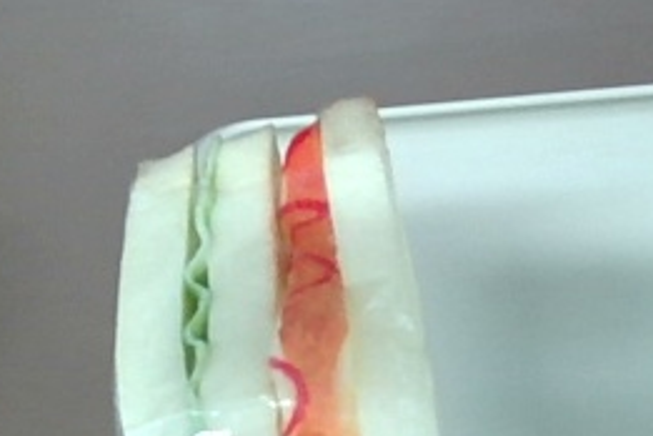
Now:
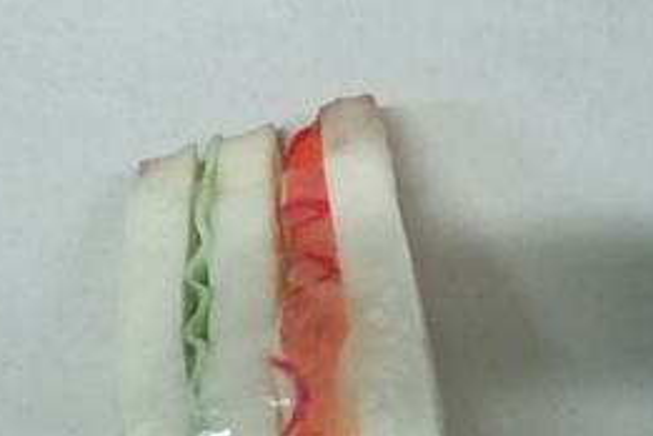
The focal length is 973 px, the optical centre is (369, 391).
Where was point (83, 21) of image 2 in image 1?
[569, 229]
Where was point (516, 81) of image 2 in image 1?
out of view
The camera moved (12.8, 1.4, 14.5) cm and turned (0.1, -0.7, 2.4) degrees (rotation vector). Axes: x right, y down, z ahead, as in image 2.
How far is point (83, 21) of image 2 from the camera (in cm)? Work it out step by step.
Same point in image 1: (569, 229)
Lens distortion: small
Corrected for the turn = (569, 229) rotated by (-0.1, 0.7, -2.4) degrees = (574, 222)
Shift in x = 574 - 83 = 491 px
Pixels from centre = 574 - 369 = 205 px
Depth = (focal length * move right - pixels from centre * move ahead) / shift = (973 * 12.8 - 205 * 14.5) / 491 = (12454.4 - 2972.5) / 491 = 9481.9 / 491 = 19.3 cm
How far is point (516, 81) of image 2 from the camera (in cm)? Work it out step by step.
Same point in image 1: out of view, so can't triangulate
Depth by eye: about 18.6 cm
